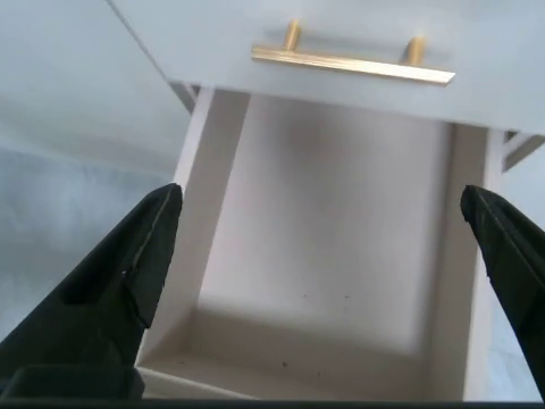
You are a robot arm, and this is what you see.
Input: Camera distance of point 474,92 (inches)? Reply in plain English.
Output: Looking through the camera, point 474,92 is about 12.5 inches away.
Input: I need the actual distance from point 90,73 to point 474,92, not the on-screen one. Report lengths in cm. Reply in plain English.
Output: Measured in 3D, the distance from point 90,73 to point 474,92 is 39.4 centimeters.
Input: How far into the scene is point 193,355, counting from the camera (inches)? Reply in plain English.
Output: Point 193,355 is at a depth of 19.6 inches.
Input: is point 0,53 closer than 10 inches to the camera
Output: No.
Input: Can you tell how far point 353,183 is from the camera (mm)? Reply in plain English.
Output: Relative to the camera, point 353,183 sits at a depth of 548 millimeters.
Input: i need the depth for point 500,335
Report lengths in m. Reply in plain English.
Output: From where the picture was taken, point 500,335 is about 0.744 meters away.
